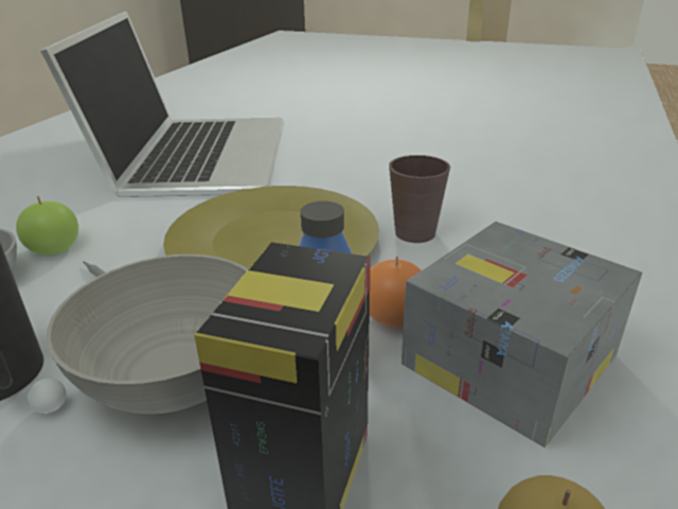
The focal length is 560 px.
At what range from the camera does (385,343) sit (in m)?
0.486

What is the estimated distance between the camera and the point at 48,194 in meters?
0.763

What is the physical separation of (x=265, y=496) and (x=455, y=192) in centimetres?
52.5

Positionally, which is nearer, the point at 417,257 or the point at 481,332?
the point at 481,332

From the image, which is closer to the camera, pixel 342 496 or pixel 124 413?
pixel 342 496

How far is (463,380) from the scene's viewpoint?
0.417 metres

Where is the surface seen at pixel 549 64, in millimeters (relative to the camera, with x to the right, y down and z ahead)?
(521, -471, 1380)

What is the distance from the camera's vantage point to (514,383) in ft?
1.255

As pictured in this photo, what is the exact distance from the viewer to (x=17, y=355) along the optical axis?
433mm

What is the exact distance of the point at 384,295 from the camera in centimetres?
47.2

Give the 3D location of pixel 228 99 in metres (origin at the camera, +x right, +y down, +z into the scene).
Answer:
(-0.230, -0.322, 1.155)

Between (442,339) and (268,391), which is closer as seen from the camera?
(268,391)

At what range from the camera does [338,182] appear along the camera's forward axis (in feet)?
2.562

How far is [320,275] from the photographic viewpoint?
30.5cm

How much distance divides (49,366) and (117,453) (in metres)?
0.125

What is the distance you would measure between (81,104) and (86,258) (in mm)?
213

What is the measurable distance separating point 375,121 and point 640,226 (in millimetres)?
504
